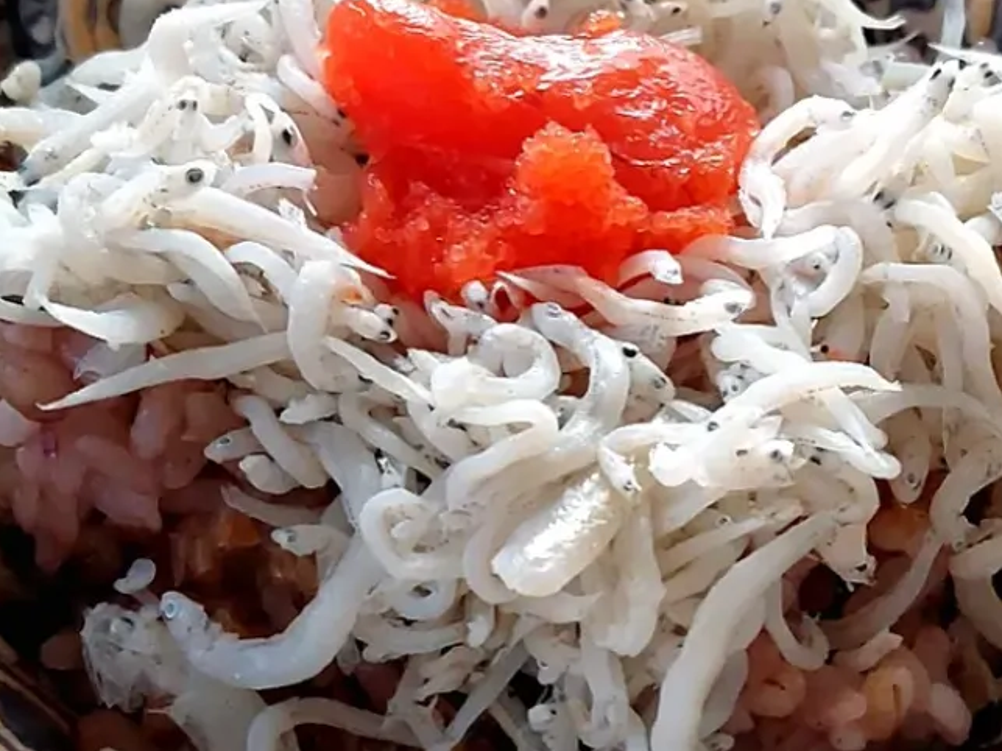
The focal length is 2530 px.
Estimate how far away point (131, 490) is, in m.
0.186
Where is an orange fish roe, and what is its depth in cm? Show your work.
Position in the image: (527, 142)
Edges: (352, 126), (737, 165)
Size in the image = √((737 - 352)² + (165 - 126)²) = 387 px
Real size ≈ 2.9 cm
Distance from the camera = focal length · real size / size in the image = 2530 · 2.9 / 387 = 19.0 cm
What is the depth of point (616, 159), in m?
0.188
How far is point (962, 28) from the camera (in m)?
0.214
